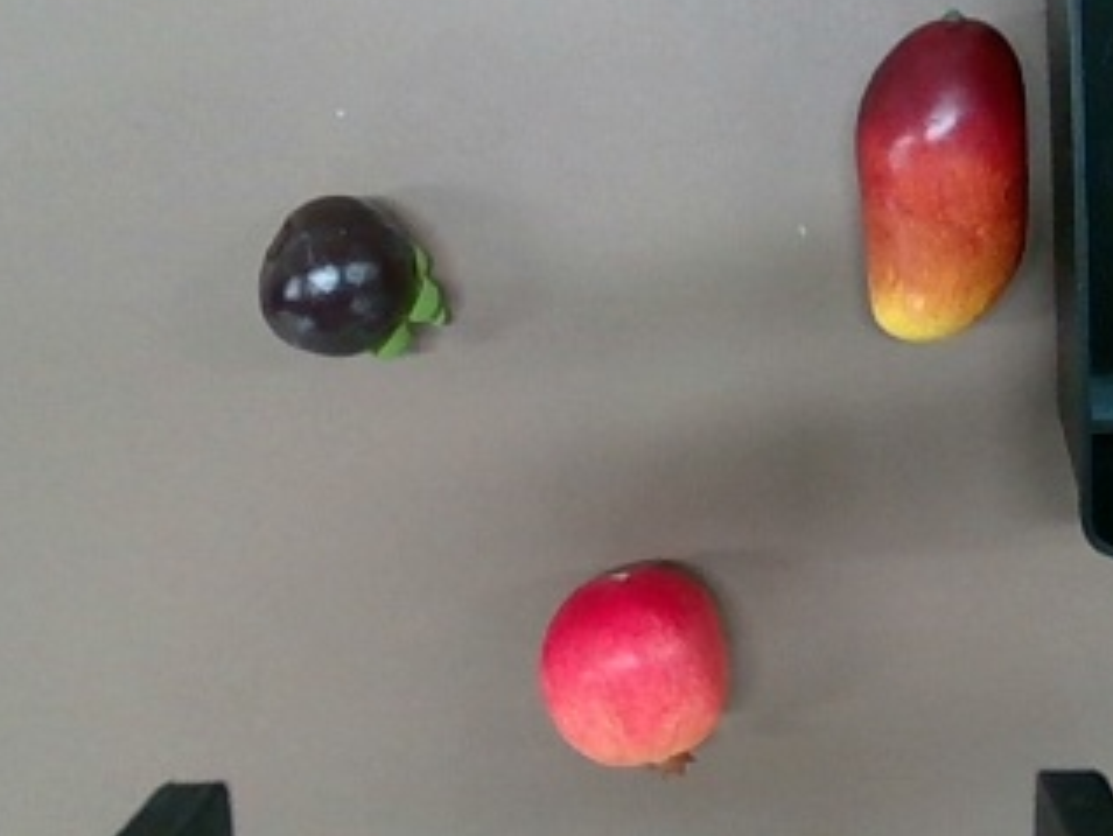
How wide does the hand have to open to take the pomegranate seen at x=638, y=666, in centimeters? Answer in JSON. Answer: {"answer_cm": 7.6}
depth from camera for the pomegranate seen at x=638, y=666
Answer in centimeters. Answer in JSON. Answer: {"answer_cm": 52.9}
